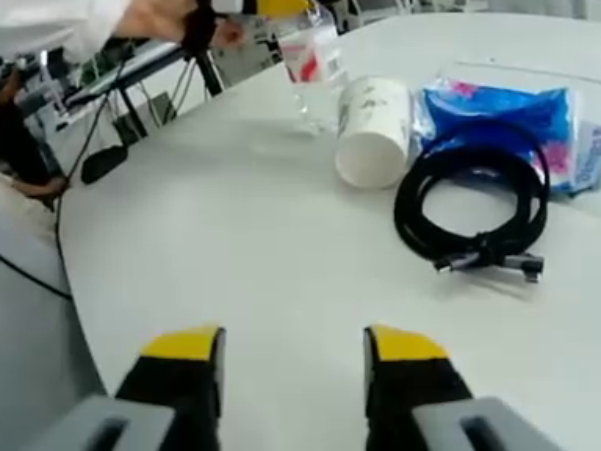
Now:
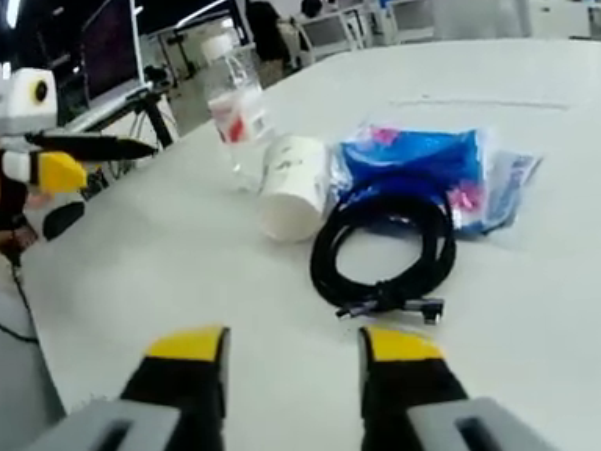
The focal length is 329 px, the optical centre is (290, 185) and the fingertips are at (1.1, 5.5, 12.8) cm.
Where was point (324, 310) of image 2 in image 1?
[414, 263]
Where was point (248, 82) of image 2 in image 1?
[321, 21]
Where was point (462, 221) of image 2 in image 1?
[552, 180]
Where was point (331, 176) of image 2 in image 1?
[414, 122]
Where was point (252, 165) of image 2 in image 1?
[324, 107]
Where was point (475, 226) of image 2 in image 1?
[563, 187]
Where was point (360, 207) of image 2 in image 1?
[444, 157]
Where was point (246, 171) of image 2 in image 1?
[315, 114]
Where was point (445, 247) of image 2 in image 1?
[541, 205]
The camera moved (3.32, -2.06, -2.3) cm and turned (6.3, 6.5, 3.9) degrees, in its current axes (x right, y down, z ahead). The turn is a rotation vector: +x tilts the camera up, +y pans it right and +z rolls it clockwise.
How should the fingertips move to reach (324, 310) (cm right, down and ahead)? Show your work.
Same point in image 1: (414, 263)
Lens distortion: too large to triangulate
Depth ≈ 20.3 cm
Right of the camera ≈ 2.2 cm
Down from the camera ≈ 8.2 cm
From the fingertips = (right, down, depth) - fingertips = (2.2, 8.2, 20.3) - (1.1, 5.5, 12.8) = (1.1, 2.7, 7.5) cm
Between the fingers? no
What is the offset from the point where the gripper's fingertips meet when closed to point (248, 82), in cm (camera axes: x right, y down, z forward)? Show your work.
Same point in image 1: (321, 21)
Lens distortion: too large to triangulate
Depth ≈ 33.4 cm
Right of the camera ≈ -4.5 cm
Down from the camera ≈ -10.9 cm
From the fingertips = (right, down, depth) - fingertips = (-4.5, -10.9, 33.4) - (1.1, 5.5, 12.8) = (-5.6, -16.4, 20.6) cm
Between the fingers? no
